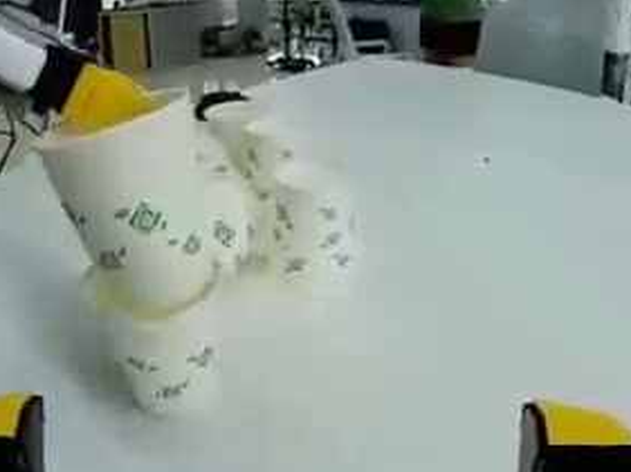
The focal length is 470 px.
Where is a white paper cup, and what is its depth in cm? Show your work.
Position in the image: (313, 216)
Opposite edges: (314, 165), (314, 295)
Size in the image = 295 - 165 = 130 px
True size ~ 9.6 cm
Depth = focal length * true size / size in the image = 470 * 9.6 / 130 = 34.7 cm
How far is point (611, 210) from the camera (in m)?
0.43
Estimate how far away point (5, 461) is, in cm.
6.6
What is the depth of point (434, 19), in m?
2.17
